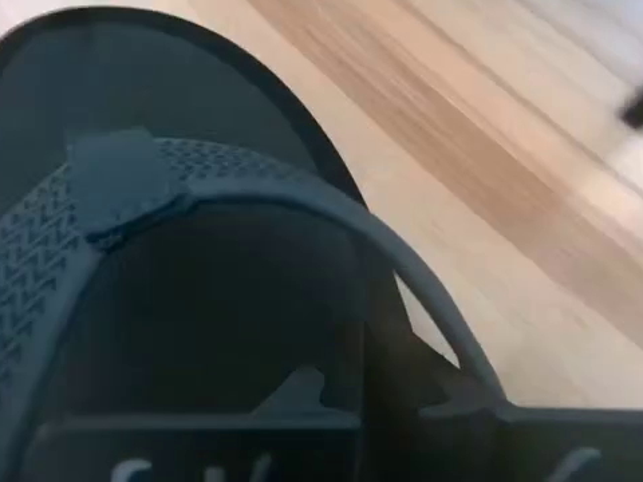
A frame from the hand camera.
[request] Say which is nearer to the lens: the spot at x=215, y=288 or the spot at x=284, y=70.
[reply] spot at x=215, y=288
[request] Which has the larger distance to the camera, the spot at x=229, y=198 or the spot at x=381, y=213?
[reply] spot at x=381, y=213
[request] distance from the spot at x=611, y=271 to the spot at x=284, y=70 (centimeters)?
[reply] 13.2
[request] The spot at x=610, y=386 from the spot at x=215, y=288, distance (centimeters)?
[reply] 11.6
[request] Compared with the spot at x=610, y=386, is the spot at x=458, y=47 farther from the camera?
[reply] yes
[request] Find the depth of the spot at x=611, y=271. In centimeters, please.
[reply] 13.7
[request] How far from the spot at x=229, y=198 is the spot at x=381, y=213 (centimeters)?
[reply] 7.0
